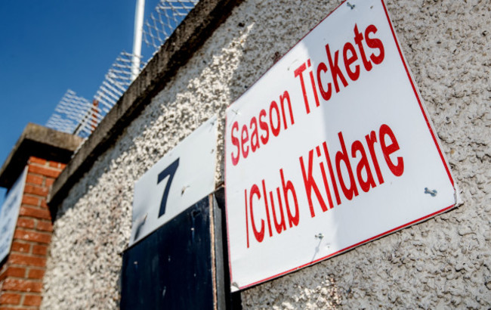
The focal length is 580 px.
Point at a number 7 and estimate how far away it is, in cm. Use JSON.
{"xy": [168, 185], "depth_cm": 218.7}
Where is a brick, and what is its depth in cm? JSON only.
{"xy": [32, 236], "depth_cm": 293.0}
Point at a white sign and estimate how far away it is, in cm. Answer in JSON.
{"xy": [176, 181], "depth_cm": 214.9}
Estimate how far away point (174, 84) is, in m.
2.419
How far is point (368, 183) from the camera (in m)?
1.541
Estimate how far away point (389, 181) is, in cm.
150.6
